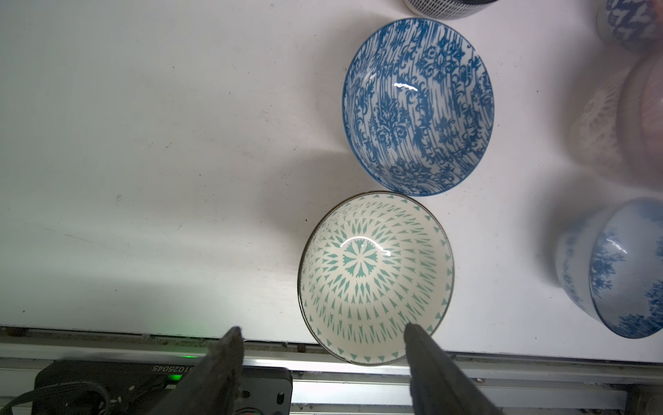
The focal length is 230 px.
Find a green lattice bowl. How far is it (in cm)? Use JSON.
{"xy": [376, 265], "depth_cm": 22.1}
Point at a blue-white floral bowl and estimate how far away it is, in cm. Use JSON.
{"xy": [418, 90], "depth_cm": 20.7}
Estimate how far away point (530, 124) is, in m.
0.24
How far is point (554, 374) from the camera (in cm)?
26.4
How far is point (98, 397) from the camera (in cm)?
18.0
